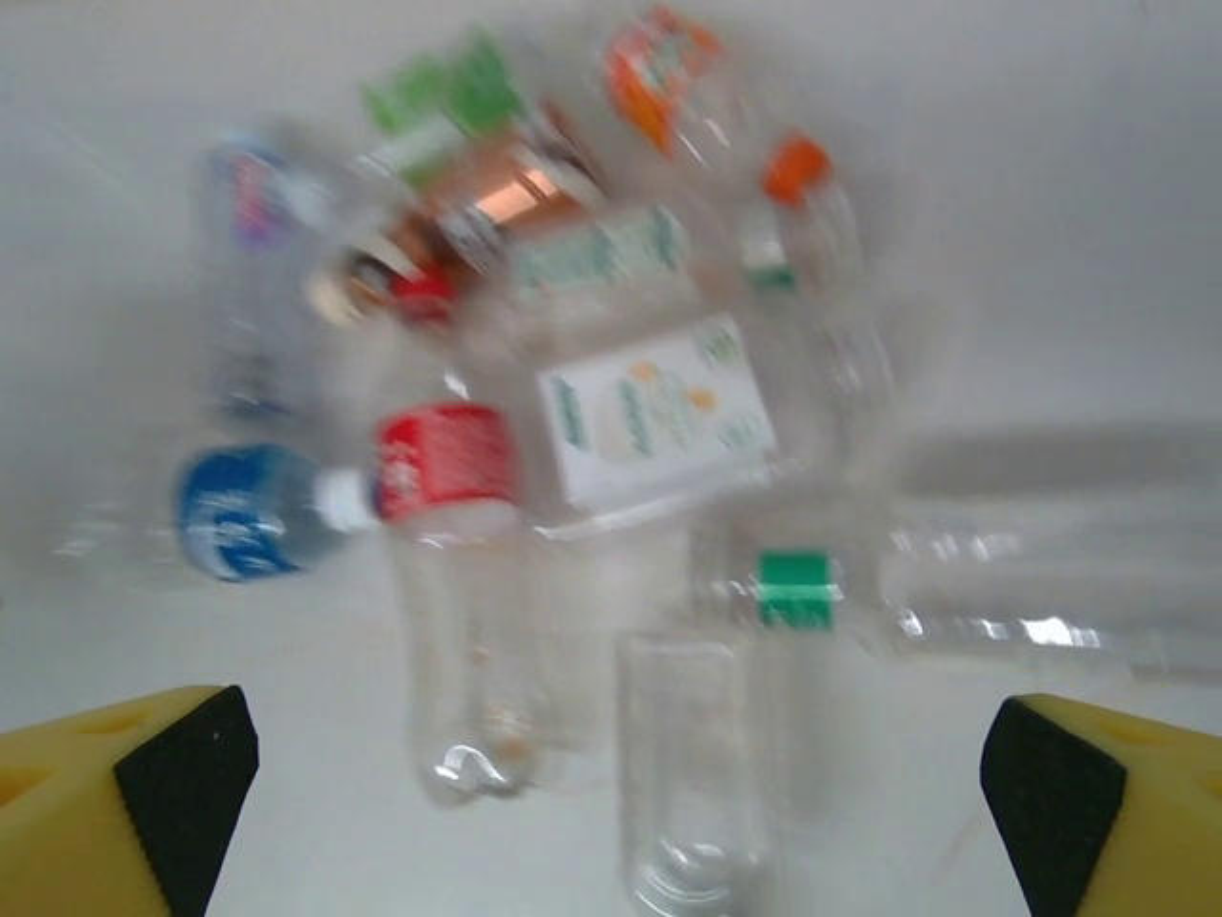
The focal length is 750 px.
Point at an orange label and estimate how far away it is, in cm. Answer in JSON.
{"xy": [659, 52], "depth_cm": 35.0}
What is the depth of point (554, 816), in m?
0.323
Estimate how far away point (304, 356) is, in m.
0.411
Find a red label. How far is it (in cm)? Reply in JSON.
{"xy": [443, 453], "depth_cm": 31.6}
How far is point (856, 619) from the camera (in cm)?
31.7
